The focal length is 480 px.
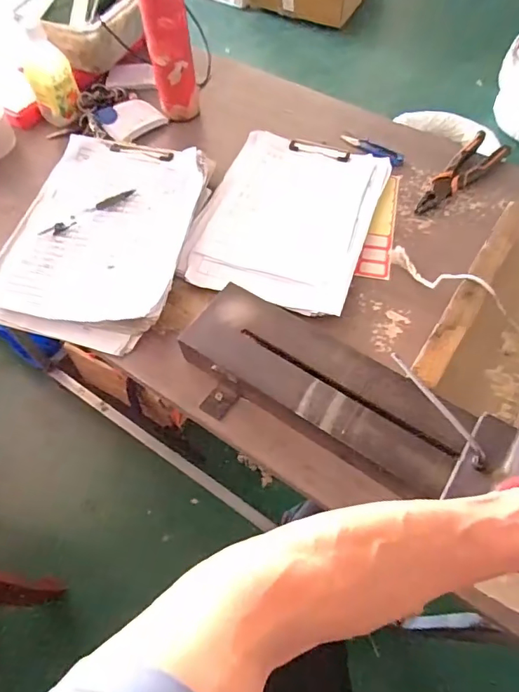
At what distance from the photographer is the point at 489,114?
5.880 ft

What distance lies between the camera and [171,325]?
60.1cm

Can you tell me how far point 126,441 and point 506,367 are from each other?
879mm

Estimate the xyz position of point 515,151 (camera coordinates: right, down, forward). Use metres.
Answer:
(0.888, -0.672, 1.672)

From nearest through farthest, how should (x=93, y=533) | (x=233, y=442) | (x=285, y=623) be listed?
(x=285, y=623) < (x=233, y=442) < (x=93, y=533)

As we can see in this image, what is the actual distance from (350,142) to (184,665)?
723mm

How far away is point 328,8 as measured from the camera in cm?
192.8

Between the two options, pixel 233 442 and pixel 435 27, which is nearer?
pixel 233 442

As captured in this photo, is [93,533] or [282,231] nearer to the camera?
[282,231]

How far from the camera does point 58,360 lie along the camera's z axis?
1219 millimetres

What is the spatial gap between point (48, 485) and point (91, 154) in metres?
0.807

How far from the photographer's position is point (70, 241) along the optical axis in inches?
25.06

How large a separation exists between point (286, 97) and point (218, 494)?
0.826 metres

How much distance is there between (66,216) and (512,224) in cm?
56.2

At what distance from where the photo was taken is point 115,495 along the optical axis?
113.0 cm

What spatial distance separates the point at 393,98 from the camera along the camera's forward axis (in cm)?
179.6

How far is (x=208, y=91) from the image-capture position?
83.5cm

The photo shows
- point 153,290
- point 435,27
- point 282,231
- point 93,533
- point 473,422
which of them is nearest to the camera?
point 473,422

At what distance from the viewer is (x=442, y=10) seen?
74.98 inches

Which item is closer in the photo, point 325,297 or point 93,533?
point 325,297

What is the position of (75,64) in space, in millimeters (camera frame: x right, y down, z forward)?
(-308, -470, 808)

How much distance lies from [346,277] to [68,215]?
1.239 feet

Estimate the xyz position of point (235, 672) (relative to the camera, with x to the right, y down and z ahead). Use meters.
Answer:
(-0.012, 0.159, 0.236)
